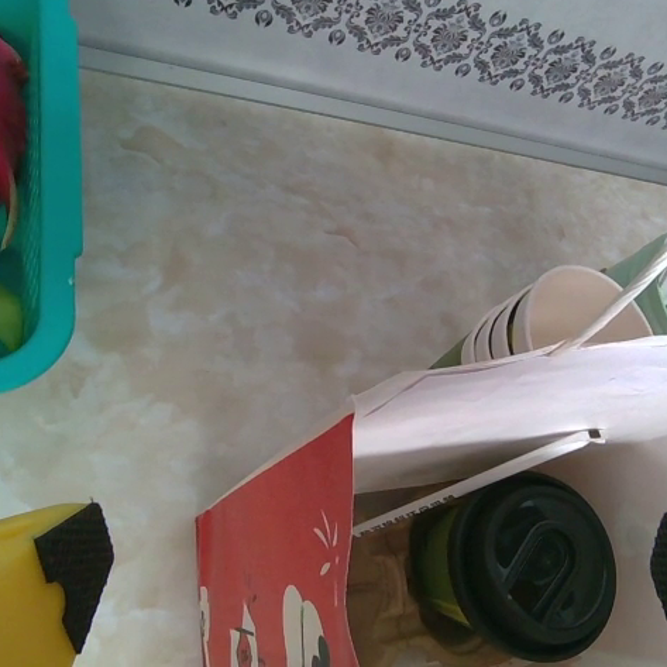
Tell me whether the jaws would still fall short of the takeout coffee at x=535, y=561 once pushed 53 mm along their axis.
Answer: yep
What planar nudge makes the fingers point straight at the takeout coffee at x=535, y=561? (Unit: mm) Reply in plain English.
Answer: 74 mm to the right and 142 mm down in the gripper frame.
